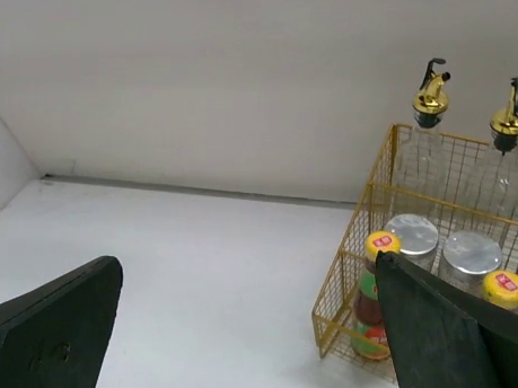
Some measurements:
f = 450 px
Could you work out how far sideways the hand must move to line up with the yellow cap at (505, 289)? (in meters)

0.21 meters to the right, roughly.

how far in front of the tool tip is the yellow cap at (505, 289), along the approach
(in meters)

Looks like 0.10 meters.

